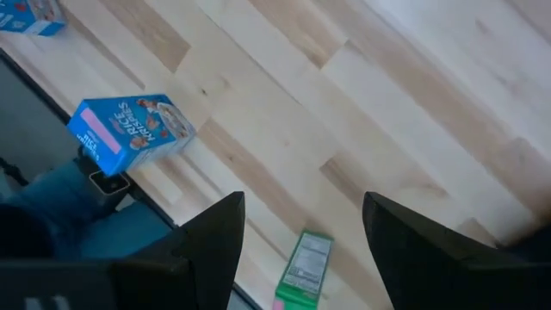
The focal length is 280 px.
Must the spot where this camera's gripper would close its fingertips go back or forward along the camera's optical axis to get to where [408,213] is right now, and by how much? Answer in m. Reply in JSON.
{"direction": "back", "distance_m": 0.026}

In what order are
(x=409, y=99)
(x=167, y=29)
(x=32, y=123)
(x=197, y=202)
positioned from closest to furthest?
(x=409, y=99), (x=167, y=29), (x=197, y=202), (x=32, y=123)

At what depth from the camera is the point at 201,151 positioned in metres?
0.40

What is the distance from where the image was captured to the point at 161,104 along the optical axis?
1.203 ft

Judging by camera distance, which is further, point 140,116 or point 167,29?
point 167,29

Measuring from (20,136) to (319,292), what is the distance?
219.2cm

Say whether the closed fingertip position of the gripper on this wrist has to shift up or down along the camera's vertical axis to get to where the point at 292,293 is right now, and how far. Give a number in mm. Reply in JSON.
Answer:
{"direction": "down", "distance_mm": 115}

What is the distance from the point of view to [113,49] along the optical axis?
39.5 centimetres

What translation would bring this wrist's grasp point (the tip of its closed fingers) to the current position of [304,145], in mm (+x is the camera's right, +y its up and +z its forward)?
(21, 32, 238)

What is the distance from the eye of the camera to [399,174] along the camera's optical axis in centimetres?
32.0

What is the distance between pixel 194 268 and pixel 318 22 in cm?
30.5

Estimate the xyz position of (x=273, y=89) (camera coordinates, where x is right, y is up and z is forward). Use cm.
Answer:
(-0.6, 8.1, 34.0)

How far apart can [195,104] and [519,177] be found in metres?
0.39

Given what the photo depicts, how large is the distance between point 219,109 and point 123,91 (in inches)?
6.33

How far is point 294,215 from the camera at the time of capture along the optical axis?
378 mm

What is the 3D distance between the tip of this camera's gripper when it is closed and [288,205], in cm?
27.1

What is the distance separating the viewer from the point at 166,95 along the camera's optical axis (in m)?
0.39

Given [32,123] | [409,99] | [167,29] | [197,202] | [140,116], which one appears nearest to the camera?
[409,99]

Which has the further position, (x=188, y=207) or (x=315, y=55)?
(x=188, y=207)

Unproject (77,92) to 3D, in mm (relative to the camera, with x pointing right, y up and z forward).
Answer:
(-319, 102, 437)

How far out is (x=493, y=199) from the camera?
29.6 centimetres

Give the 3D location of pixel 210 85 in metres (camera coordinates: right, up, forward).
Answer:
(-0.089, 0.093, 0.364)

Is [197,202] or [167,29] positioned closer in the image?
[167,29]

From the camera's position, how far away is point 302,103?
33.3 cm

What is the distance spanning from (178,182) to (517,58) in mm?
432

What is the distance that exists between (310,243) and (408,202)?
0.421 ft

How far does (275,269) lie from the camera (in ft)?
1.35
